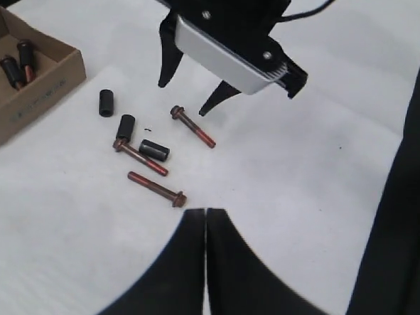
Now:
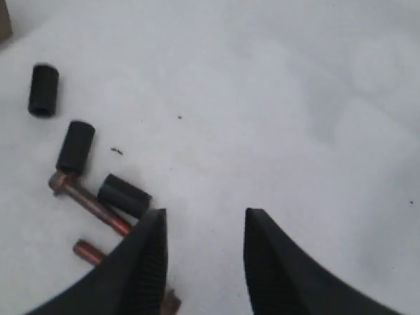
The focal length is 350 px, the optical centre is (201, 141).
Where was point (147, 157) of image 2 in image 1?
[165, 132]
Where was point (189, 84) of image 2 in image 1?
[187, 92]
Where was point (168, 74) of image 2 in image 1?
[174, 88]
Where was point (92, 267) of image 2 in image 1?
[138, 184]
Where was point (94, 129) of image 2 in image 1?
[135, 118]
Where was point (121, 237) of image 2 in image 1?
[154, 171]
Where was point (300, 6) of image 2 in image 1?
hidden
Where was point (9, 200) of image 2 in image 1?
[94, 156]
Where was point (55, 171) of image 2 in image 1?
[115, 139]
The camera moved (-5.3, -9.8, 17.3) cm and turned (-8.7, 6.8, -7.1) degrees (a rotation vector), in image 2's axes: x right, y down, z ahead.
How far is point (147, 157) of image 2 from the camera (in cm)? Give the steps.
Match in image 1: (165, 132)
Lens distortion: small
With the camera's turn undone = (165, 132) rotated by (8.7, -6.8, 7.1) degrees = (126, 70)
Disparity in y = 70 − 157 = -87 px
Pixels from centre = 70 − 141 = -71 px
Depth = (focal length × move down − pixels from centre × move ahead) ÷ disparity = (350 × (-9.8) − (-71) × 17.3) ÷ (-87) = (-3430 − (-1228.3)) ÷ (-87) = -2201.7 ÷ (-87) = 25.3 cm
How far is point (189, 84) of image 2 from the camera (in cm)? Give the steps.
Match in image 1: (187, 92)
Lens distortion: small
With the camera's turn undone = (187, 92) rotated by (8.7, -6.8, 7.1) degrees = (154, 31)
Disparity in y = 31 − 84 = -53 px
Pixels from centre = 31 − 141 = -110 px
Depth = (focal length × move down − pixels from centre × move ahead) ÷ disparity = (350 × (-9.8) − (-110) × 17.3) ÷ (-53) = (-3430 − (-1903)) ÷ (-53) = -1527 ÷ (-53) = 28.8 cm
